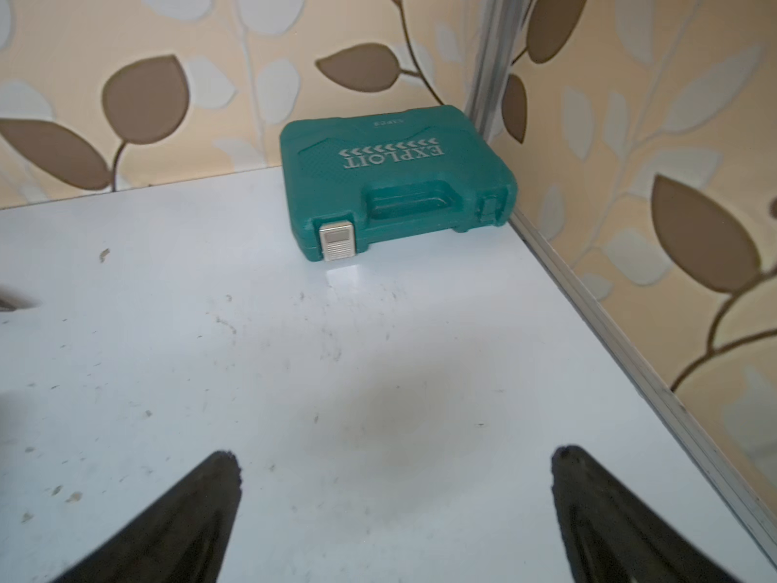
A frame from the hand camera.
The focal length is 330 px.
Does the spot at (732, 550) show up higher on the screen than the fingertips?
No.
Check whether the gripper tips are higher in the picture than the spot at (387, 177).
No.
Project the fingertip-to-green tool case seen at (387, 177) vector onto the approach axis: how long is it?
Approximately 31.0 cm.
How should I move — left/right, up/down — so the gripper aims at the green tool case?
Left 0.5 cm, up 2.7 cm.
